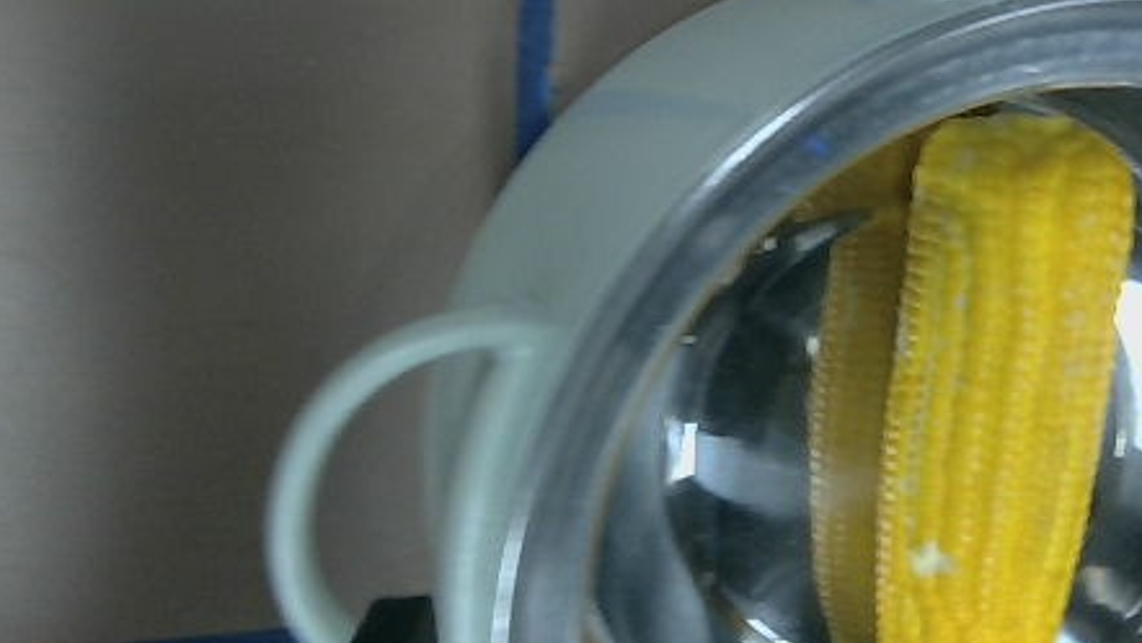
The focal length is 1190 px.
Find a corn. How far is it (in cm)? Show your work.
Position in the image: (1021, 210)
Endpoints: (883, 448), (1094, 474)
Size in the image = √((1094 - 883)² + (474 - 448)²) = 213 px
Physical size ≈ 5.1 cm
Depth = focal length · physical size / size in the image = 1190 · 5.1 / 213 = 28.5 cm
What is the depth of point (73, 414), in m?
0.315
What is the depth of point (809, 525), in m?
0.314
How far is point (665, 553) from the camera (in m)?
0.306
